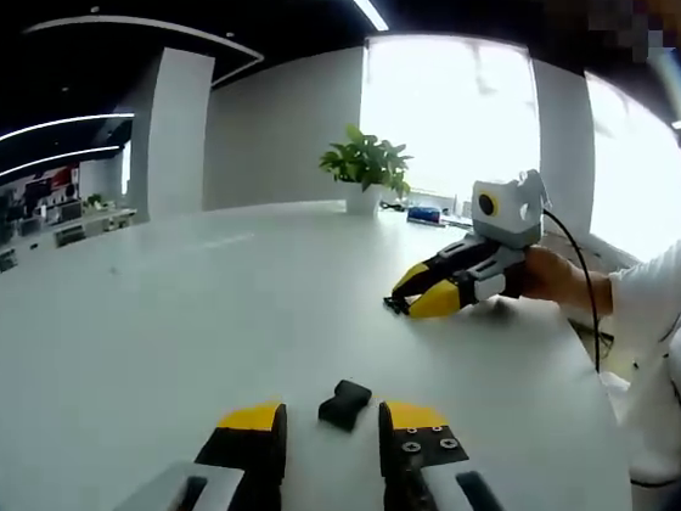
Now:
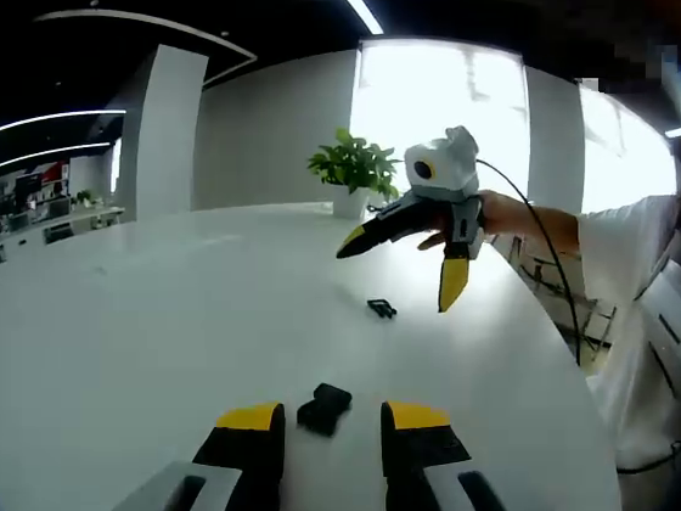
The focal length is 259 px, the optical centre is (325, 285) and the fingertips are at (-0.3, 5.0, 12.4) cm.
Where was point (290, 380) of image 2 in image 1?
[306, 378]
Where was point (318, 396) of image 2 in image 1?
[338, 392]
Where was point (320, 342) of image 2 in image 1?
[338, 340]
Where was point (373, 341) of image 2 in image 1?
[390, 338]
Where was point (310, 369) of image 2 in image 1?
[326, 367]
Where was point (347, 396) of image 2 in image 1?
[367, 392]
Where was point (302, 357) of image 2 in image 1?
[316, 356]
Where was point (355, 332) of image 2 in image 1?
[371, 330]
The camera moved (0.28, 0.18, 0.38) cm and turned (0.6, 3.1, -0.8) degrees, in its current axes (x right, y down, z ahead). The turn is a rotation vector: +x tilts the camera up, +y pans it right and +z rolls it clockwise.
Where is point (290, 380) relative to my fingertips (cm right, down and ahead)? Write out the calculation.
Match in image 1: (306, 378)
Lens distortion: small
Without the rotation = (306, 378) rotated by (-0.6, -3.1, 0.8) degrees = (290, 381)
Parallax in y = 381 - 380 = 1 px, too small to triangulate
Depth by eye ≈ 14.9 cm
Right of the camera ≈ -2.1 cm
Down from the camera ≈ 5.8 cm
Offset = (right, down, depth) - fingertips = (-2.1, 5.8, 14.9) - (-0.3, 5.0, 12.4) = (-1.8, 0.8, 2.5) cm
Between the fingers? no
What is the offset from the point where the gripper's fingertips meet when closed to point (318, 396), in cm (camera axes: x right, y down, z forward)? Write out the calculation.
Match in image 1: (338, 392)
Lens distortion: small
Without the rotation = (338, 392) rotated by (-0.6, -3.1, 0.8) degrees = (322, 395)
Parallax in x = 322 - 318 = 4 px, too small to triangulate
Depth by eye ≈ 13.0 cm
Right of the camera ≈ -0.4 cm
Down from the camera ≈ 5.9 cm
Offset = (right, down, depth) - fingertips = (-0.4, 5.9, 13.0) - (-0.3, 5.0, 12.4) = (-0.1, 0.9, 0.6) cm
Between the fingers? maybe
